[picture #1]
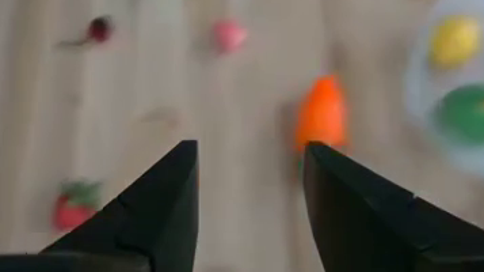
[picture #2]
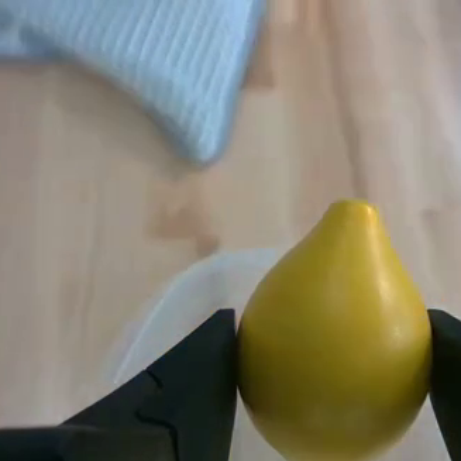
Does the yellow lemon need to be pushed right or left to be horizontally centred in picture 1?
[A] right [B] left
B
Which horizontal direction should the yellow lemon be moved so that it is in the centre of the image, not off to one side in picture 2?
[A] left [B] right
A
